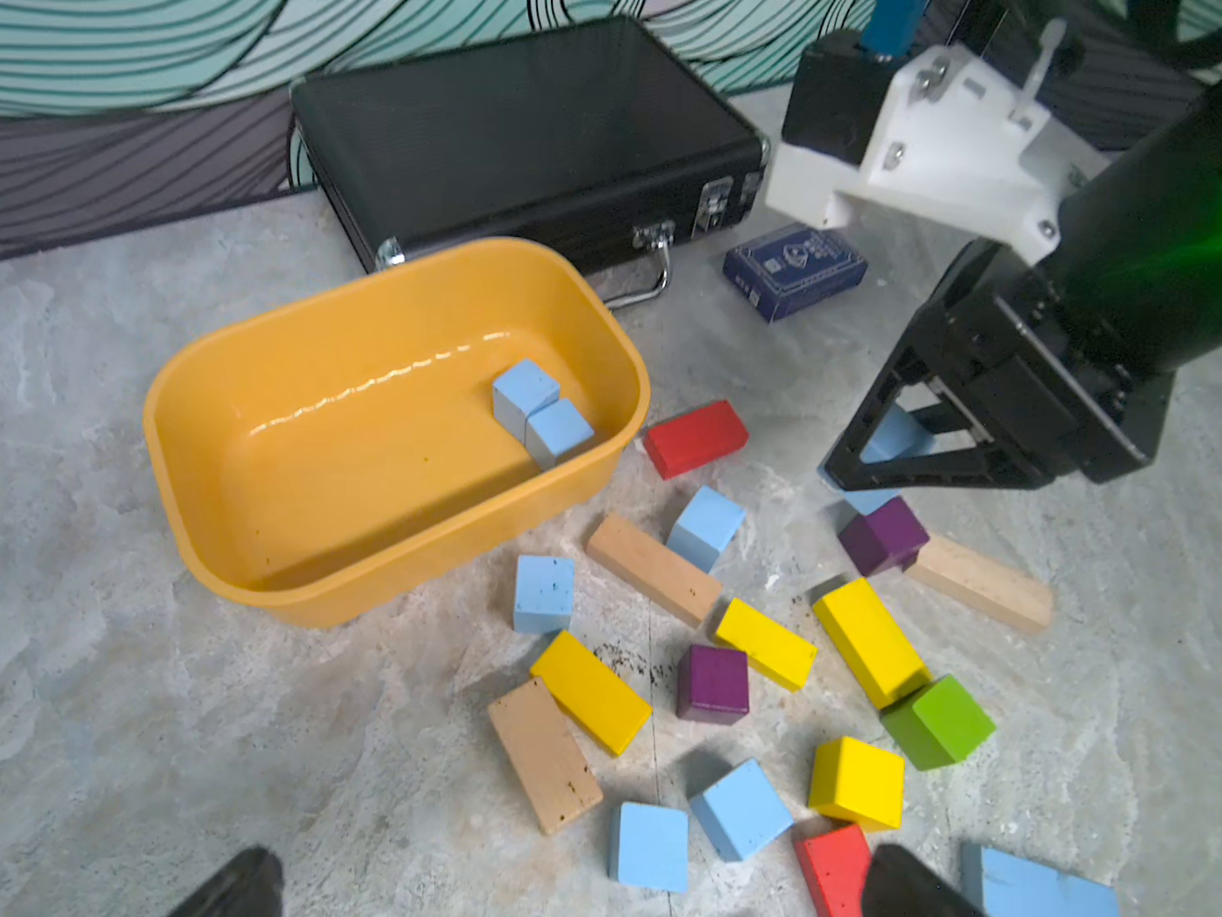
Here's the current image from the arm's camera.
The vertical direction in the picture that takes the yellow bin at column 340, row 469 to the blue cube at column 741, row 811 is down.
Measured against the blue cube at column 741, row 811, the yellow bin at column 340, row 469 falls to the left in the image.
